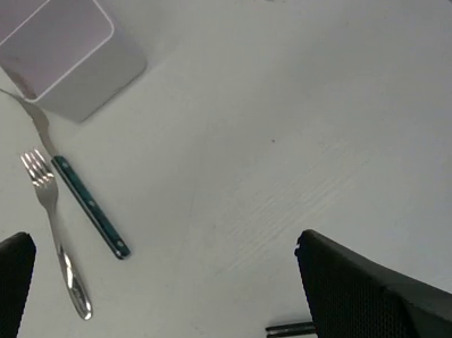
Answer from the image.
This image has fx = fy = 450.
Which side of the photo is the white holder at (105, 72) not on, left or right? Right.
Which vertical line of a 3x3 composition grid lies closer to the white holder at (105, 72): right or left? Left.
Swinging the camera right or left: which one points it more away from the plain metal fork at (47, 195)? Right.
